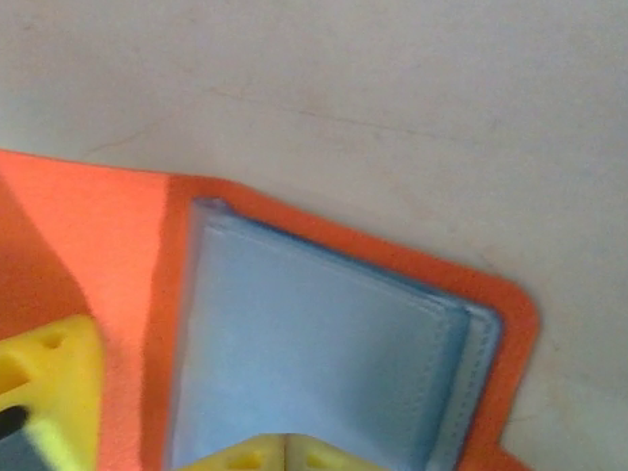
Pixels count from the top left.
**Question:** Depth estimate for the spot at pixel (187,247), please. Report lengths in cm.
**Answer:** Around 12.3 centimetres.

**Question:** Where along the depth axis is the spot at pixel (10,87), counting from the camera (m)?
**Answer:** The spot at pixel (10,87) sits about 0.170 metres away.

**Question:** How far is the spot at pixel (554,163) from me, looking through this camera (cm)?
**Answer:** Depth: 8.4 centimetres.

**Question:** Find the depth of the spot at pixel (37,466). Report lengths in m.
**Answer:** That's 0.092 metres.

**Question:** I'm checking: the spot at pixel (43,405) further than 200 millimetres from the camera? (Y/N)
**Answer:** N

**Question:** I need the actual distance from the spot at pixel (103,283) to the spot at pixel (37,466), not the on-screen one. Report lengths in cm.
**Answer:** That's roughly 4.6 centimetres.

